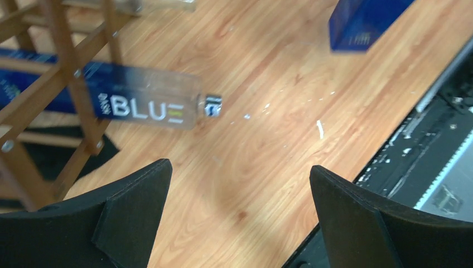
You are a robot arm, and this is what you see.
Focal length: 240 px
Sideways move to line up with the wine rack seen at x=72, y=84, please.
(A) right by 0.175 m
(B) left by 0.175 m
(B)
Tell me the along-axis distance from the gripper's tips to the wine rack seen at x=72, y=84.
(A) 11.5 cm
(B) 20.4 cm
(A)
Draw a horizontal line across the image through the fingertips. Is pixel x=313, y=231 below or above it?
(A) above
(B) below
(B)
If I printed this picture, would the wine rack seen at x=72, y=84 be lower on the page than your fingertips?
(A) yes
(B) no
(B)
